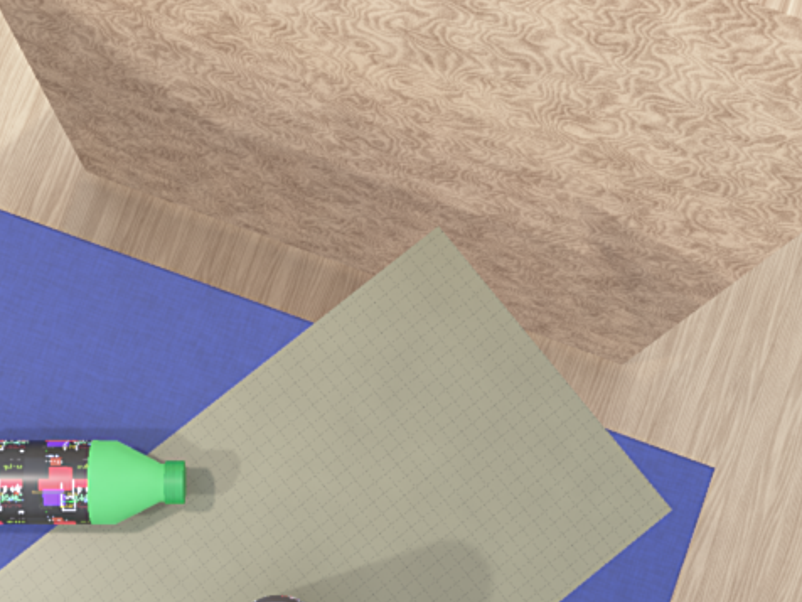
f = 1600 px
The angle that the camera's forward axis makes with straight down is 11°.
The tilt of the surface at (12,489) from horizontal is 15°.
